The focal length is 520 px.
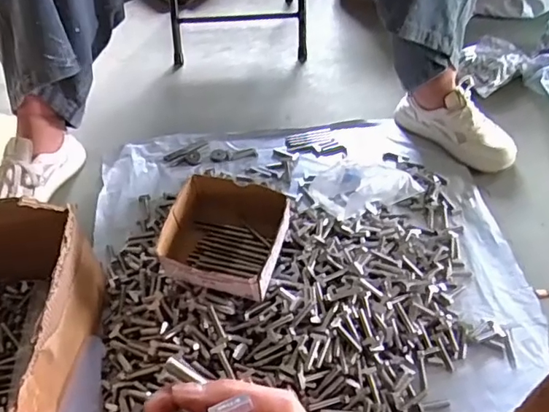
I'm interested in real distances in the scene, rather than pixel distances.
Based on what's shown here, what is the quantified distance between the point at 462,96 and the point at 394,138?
16.3 cm

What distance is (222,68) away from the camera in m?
1.272

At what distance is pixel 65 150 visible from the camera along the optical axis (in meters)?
0.987

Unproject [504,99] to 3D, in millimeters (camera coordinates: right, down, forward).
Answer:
(551, -255, 1245)

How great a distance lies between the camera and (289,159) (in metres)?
1.052

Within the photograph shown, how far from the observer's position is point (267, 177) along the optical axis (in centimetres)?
100.8

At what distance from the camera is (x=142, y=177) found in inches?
40.10

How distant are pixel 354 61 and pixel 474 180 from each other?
18.74 inches

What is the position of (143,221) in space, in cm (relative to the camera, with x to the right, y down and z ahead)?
(-23.6, 2.8, 93.9)

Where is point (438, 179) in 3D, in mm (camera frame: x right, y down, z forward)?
(315, -52, 997)

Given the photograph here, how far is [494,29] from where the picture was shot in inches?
59.98

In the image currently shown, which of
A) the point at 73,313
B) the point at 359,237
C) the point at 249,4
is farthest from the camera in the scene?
the point at 249,4

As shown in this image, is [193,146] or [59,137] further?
[193,146]

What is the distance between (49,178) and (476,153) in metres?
0.794

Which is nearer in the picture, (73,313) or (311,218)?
(73,313)

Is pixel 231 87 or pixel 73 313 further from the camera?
pixel 231 87

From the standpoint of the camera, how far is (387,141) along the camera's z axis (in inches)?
42.81

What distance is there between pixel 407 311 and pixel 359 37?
879mm

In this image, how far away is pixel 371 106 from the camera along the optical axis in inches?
47.85

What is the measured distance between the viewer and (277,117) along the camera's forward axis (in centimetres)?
114.2

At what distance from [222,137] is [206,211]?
348 millimetres

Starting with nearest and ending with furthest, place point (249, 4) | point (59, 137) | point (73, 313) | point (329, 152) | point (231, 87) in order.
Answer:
point (73, 313) → point (59, 137) → point (329, 152) → point (231, 87) → point (249, 4)

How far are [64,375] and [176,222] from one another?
23.6 centimetres
